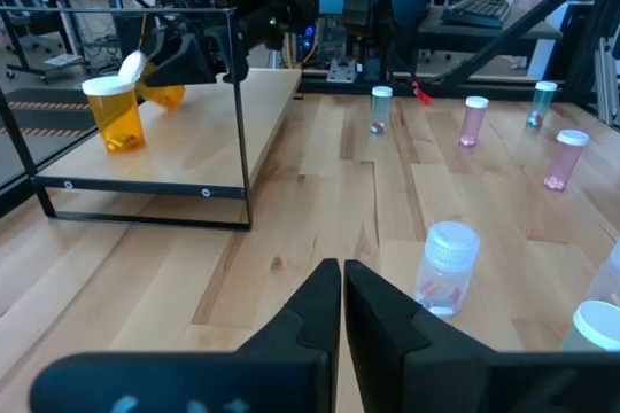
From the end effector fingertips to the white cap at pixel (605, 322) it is 6.1 in.
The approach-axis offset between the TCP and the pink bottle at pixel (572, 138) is 10.4 in.
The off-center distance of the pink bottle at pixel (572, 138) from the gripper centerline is 9.7 in to the right.
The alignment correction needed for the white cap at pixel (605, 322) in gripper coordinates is 5.3 in to the right and 2.3 in down.
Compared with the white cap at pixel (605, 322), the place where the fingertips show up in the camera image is higher.
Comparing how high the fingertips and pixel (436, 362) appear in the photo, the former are higher.
